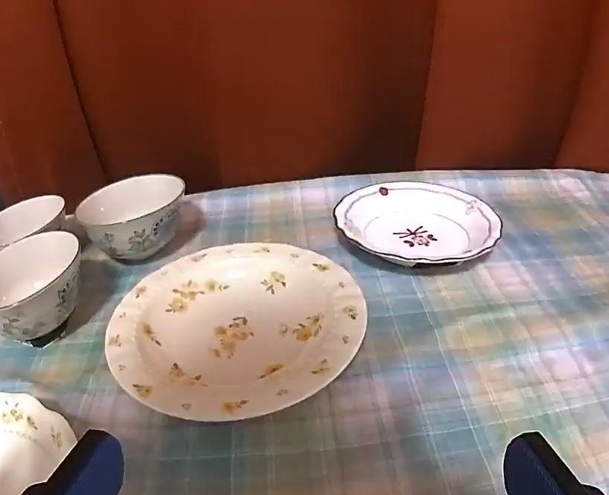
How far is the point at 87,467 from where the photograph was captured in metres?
0.083

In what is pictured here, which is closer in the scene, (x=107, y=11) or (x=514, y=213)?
(x=107, y=11)

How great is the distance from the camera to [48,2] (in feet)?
1.407

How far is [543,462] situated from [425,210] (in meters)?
0.456

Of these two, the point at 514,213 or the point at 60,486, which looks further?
the point at 514,213

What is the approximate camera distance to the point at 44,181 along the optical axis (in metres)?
0.584

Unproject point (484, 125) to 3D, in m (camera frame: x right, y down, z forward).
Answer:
(0.243, -0.172, 0.584)

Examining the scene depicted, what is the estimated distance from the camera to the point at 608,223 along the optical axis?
0.509 metres

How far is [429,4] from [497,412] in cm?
46.8

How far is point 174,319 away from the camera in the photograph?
375mm

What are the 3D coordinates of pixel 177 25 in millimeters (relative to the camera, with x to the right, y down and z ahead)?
(-147, -266, 486)

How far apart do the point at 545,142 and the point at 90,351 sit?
0.650 meters

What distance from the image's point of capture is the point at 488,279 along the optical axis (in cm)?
42.1

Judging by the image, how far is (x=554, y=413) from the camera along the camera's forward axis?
0.923 ft

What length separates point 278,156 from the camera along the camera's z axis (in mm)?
604

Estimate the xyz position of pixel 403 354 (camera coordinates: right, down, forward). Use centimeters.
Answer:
(7.7, 8.1, 34.4)

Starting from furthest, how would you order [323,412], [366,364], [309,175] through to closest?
[309,175], [366,364], [323,412]

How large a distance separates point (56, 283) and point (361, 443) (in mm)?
267

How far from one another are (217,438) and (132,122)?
42.3 centimetres

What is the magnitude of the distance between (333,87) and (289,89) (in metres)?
0.055

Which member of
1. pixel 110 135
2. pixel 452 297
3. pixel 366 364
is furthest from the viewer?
pixel 110 135

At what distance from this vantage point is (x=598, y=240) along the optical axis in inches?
18.70

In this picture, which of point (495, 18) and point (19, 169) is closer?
point (495, 18)
